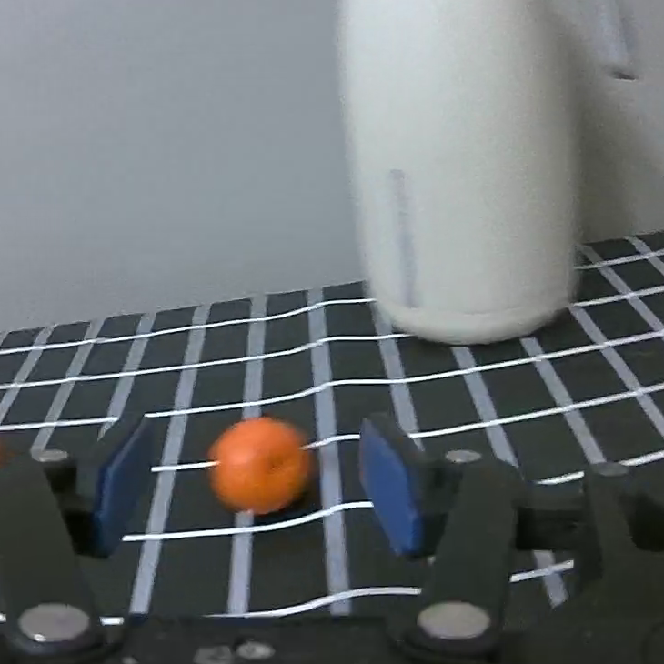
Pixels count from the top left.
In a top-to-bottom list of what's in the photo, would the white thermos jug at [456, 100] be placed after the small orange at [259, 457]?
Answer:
no
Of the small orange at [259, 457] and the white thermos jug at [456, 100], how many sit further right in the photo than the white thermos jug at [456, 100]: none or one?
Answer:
none
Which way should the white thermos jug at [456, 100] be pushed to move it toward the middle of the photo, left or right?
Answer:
left
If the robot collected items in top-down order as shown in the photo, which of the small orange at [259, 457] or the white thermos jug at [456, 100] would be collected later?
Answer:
the small orange
